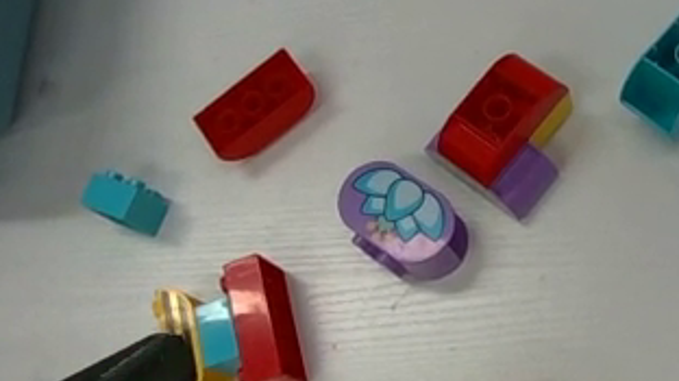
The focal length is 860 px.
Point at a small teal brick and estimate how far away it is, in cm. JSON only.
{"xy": [122, 199], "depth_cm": 44.9}
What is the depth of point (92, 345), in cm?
46.2
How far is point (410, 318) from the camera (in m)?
0.422
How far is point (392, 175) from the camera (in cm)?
41.4
